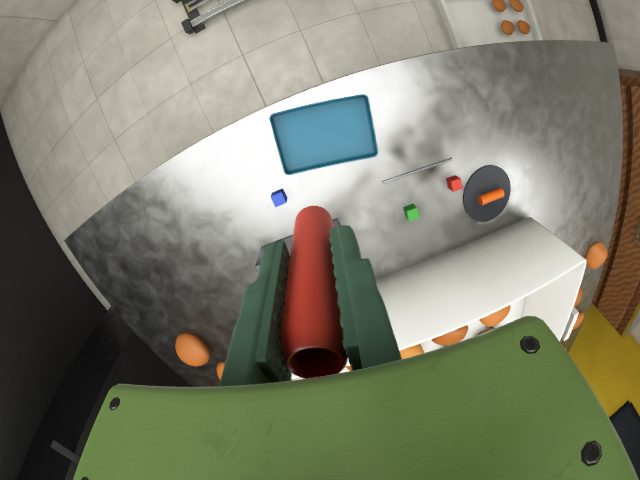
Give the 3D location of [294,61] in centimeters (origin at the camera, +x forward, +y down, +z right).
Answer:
(107.8, -84.8, -12.1)

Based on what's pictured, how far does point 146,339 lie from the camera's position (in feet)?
2.432

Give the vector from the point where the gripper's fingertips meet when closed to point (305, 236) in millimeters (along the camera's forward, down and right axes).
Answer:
(-16, -1, -3)

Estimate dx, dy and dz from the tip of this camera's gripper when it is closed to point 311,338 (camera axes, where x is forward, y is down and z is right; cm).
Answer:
(-7.1, 3.0, 0.2)

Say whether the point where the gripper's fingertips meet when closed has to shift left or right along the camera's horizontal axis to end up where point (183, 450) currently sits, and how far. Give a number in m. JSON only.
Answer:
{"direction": "left", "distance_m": 0.021}

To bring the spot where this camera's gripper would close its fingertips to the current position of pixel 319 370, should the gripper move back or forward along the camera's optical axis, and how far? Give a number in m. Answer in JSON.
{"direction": "back", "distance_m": 0.061}

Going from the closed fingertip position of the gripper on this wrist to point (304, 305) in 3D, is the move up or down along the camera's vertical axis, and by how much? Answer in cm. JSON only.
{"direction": "down", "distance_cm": 2.2}

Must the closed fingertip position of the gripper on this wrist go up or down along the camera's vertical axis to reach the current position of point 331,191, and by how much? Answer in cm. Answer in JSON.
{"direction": "up", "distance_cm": 9.5}

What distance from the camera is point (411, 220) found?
53.3 centimetres

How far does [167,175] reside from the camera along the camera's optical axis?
491mm

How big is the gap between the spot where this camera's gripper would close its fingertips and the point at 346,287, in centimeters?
6.3

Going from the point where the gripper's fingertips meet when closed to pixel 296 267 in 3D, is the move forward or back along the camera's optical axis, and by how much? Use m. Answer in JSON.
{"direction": "back", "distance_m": 0.036}

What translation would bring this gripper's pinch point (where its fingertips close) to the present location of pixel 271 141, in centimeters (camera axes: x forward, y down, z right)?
(32.7, -18.3, -8.6)

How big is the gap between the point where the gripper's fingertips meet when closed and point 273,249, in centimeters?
3.0

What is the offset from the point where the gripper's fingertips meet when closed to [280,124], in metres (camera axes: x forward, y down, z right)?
(0.309, -0.210, -0.068)

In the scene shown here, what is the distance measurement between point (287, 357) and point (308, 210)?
9.9cm

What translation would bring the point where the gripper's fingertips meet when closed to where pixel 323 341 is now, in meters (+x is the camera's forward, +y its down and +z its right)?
(-0.071, 0.030, 0.005)

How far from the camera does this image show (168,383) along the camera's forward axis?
136.7 centimetres
